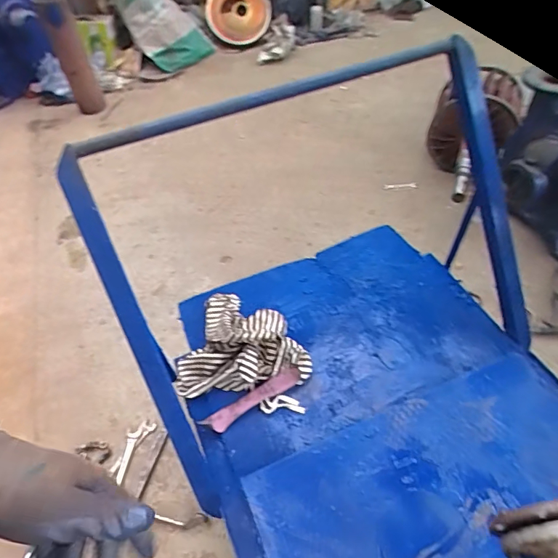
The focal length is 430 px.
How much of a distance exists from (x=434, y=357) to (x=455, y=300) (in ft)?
0.66

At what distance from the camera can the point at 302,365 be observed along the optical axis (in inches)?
39.53

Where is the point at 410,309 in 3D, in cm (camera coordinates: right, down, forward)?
(35.2, 8.3, 114.2)

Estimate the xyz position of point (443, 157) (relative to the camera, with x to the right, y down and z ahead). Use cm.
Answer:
(79.5, -58.8, 205.6)

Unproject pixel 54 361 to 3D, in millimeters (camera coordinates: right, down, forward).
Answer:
(-698, 257, 1326)

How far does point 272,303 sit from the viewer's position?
3.781 ft

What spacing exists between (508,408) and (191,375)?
0.72m

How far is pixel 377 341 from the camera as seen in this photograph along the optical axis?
1.08m

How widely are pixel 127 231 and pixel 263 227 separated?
517 mm

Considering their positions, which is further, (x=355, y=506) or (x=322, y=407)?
(x=322, y=407)

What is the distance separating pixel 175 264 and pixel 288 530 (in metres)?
1.01

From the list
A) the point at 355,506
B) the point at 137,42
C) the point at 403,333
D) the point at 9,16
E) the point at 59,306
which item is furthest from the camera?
the point at 137,42

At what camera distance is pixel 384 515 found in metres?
0.82

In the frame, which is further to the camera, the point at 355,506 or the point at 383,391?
the point at 383,391

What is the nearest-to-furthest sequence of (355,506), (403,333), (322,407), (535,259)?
(355,506) → (322,407) → (403,333) → (535,259)

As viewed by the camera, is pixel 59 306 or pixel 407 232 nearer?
pixel 59 306

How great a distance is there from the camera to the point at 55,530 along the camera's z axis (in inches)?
11.58

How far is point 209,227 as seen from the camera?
172.3cm

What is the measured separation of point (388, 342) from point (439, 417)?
0.23m

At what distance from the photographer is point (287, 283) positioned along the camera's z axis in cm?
121.3

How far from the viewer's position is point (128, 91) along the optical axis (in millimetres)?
2366

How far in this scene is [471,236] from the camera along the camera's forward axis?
1531mm

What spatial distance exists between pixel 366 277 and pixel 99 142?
2.515 feet
